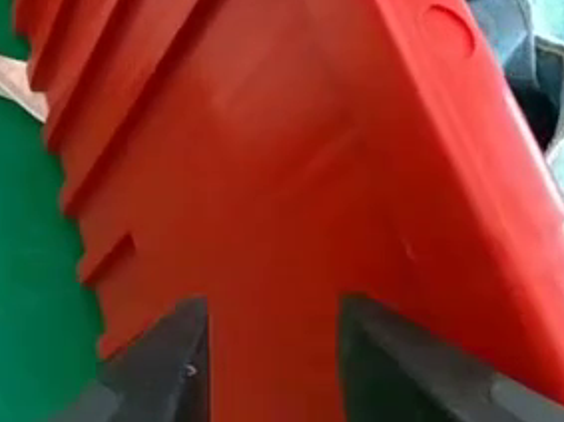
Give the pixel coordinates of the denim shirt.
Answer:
(545, 6)

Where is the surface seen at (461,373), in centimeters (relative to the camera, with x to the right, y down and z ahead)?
(2.0, 1.9, 7.7)

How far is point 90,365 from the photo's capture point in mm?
209

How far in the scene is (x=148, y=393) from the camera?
0.224 feet

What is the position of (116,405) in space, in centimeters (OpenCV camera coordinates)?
(-1.7, 2.0, 6.5)

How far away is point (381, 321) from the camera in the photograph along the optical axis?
3.66 inches

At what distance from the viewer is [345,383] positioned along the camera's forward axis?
0.332ft

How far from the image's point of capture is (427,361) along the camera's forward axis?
8.1cm

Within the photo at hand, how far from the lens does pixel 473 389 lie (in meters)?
0.073

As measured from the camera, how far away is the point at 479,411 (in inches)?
2.70

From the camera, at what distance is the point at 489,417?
67 mm
